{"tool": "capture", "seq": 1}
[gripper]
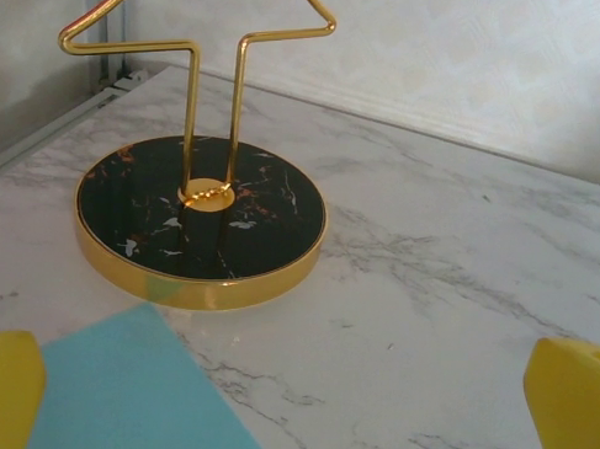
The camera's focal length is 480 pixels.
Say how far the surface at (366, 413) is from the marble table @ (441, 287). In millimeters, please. 111 millimeters
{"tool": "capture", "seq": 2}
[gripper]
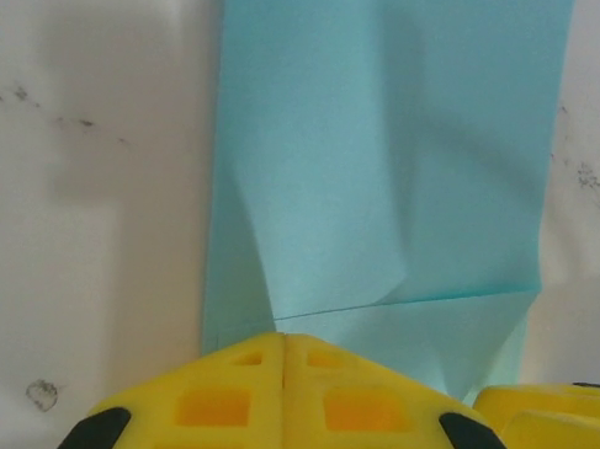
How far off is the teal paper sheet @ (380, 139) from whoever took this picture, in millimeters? 99 millimeters
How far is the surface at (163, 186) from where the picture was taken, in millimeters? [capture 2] 76 millimeters
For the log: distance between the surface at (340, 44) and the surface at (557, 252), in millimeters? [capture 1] 264 millimeters
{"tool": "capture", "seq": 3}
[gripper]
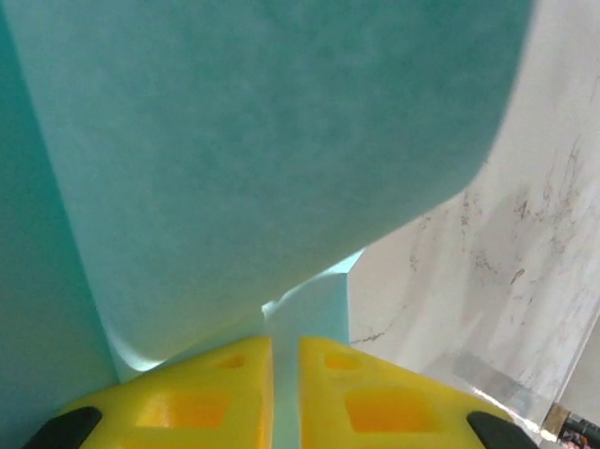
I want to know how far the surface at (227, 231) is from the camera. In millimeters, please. 75 millimeters
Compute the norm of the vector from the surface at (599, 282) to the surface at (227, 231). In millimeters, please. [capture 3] 471 millimeters
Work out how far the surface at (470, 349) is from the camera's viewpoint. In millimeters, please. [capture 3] 203 millimeters
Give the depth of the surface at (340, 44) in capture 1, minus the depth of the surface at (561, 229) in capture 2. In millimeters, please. 319 millimeters
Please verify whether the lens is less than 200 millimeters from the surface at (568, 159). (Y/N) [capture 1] N
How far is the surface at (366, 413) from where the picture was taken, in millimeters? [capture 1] 225 millimeters
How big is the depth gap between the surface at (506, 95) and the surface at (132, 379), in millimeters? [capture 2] 39 millimeters
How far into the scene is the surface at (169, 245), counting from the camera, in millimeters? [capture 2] 79 millimeters
